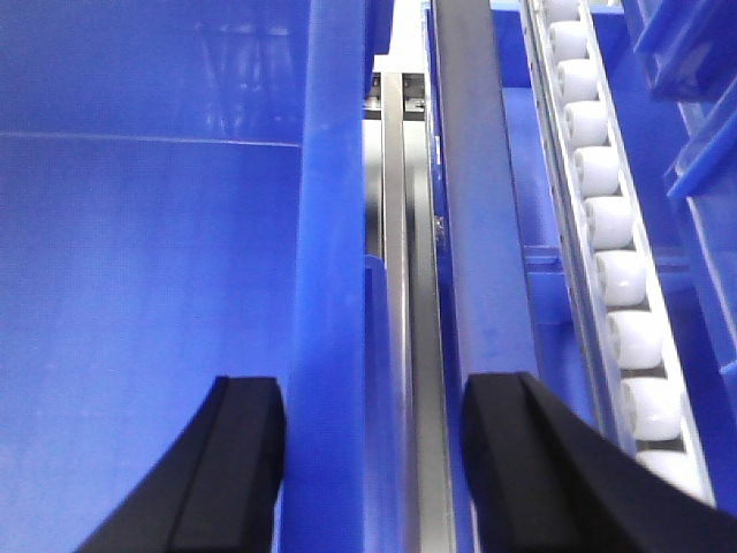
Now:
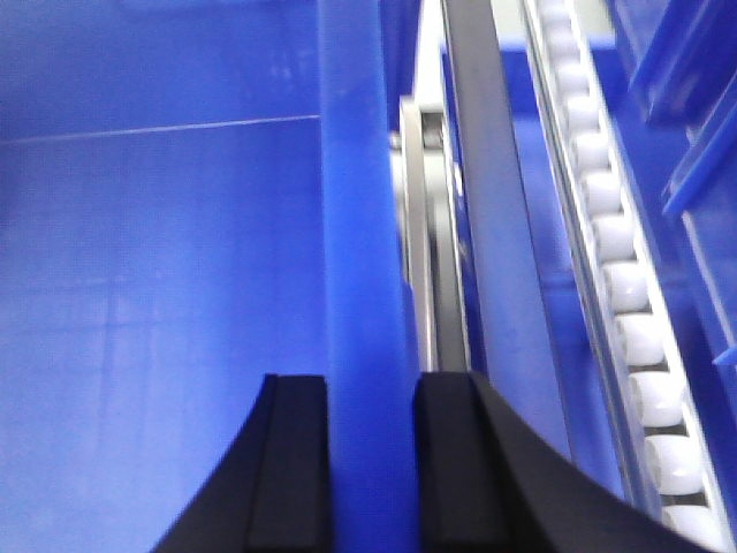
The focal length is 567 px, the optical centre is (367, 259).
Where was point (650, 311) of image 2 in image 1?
[647, 307]
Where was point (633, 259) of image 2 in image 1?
[631, 248]
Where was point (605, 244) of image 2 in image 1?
[599, 229]
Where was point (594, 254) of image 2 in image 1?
[587, 238]
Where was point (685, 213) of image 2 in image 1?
[692, 198]
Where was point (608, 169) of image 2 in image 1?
[606, 144]
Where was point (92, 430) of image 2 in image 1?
out of view
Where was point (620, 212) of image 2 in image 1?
[617, 193]
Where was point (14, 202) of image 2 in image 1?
out of view
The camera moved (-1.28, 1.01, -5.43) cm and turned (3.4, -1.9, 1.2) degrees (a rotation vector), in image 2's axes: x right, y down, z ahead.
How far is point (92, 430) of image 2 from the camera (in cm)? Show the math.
Same point in image 1: out of view, so can't triangulate
Estimated depth ~ 27.4 cm
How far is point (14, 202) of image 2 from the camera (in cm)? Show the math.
Same point in image 1: out of view, so can't triangulate
Estimated depth ~ 31.8 cm
